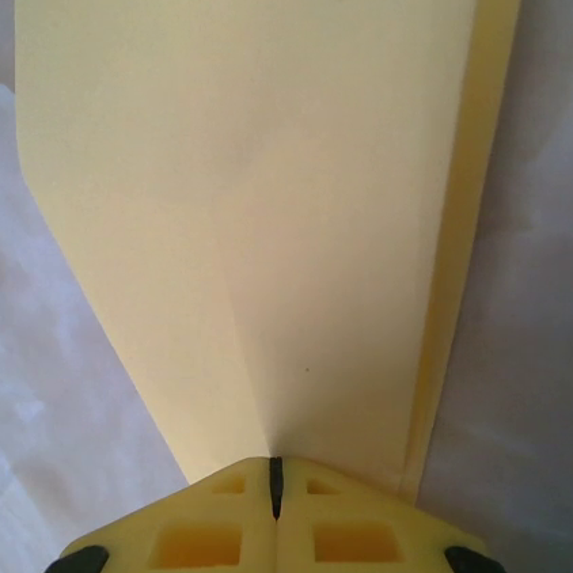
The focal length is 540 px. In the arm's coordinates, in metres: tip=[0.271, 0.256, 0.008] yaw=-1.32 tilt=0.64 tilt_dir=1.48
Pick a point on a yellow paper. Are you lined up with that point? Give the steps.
Yellow paper: at (239, 125)
Going straight down, the gripper lands at: (284, 485)
Gap right in the picture ~ -0.007 m
Gap up in the picture ~ 0.061 m
Picture right, in the arm's axes = (cos(yaw), sin(yaw)) = (cos(-1.32), sin(-1.32)) = (0.248, -0.969)
Picture up, in the arm's axes = (-sin(yaw), cos(yaw)) = (0.969, 0.248)
Move = gap right * picture right + gap up * picture up = -0.007 * (0.248, -0.969) + 0.061 * (0.969, 0.248) = (0.057, 0.022) m
Target = tip + move = (0.271, 0.256) + (0.057, 0.022) = (0.328, 0.278) m
Length of the move = sqrt(0.057**2 + 0.022**2) = 0.061 m
Lined up (within 0.02 m)? 0.061 >= 0.02, so no
